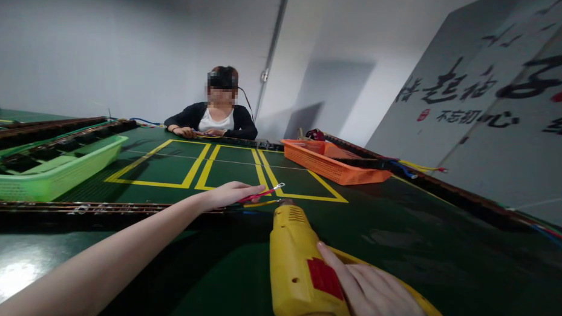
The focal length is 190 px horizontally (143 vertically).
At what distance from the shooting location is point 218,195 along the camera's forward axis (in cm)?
28.8

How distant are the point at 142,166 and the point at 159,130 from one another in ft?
2.618

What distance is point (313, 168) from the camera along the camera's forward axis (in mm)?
755

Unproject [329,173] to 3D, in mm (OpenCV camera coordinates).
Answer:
(159, 72, 709)

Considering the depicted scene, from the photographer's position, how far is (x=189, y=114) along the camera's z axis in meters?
1.170

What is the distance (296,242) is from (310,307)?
3.33 inches

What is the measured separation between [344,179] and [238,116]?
90.9 centimetres

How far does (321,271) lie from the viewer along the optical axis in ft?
0.639

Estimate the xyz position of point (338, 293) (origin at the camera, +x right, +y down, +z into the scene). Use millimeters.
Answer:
(52, 164, 176)

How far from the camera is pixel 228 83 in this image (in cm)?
119.7

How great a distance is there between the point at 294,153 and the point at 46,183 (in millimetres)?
737

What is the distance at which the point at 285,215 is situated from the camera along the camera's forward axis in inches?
12.08

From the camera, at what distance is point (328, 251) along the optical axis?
0.231m

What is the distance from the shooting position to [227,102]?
4.052ft

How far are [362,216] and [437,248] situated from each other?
5.25 inches

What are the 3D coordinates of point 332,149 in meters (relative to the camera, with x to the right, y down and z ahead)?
(0.238, -0.048, 1.016)

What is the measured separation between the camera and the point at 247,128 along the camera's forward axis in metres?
1.286
